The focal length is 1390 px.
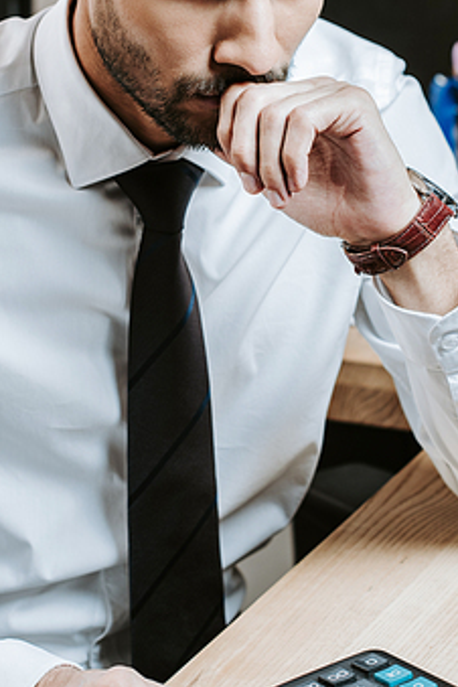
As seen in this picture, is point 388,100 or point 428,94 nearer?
point 388,100

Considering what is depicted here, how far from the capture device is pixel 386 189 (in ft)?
3.35

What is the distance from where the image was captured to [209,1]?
37.7 inches

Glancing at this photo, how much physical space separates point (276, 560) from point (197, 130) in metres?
1.25

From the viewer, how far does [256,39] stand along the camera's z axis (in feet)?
3.17

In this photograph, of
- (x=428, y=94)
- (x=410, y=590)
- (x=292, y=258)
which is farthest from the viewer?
(x=428, y=94)

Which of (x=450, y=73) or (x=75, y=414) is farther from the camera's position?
(x=450, y=73)

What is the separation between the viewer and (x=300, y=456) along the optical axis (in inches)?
47.6

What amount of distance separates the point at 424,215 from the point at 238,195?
0.58ft

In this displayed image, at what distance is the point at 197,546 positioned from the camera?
1.08 metres

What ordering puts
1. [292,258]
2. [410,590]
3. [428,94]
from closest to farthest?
[410,590] < [292,258] < [428,94]

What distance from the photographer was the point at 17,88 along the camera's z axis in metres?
1.07

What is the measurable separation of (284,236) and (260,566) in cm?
106

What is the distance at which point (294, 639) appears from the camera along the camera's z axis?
3.01 feet

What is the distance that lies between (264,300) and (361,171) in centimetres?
18

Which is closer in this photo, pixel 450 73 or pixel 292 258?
pixel 292 258

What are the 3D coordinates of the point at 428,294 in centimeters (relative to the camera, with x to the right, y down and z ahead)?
(15, -4, 102)

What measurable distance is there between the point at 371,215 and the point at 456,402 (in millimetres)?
151

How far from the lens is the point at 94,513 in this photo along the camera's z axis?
1.11m

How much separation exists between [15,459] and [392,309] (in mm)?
314

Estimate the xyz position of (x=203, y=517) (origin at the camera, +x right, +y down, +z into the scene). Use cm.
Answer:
(-2, 13, 108)

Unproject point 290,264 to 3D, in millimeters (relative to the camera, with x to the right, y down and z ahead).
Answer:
(52, -67, 1172)

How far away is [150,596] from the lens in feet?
3.52
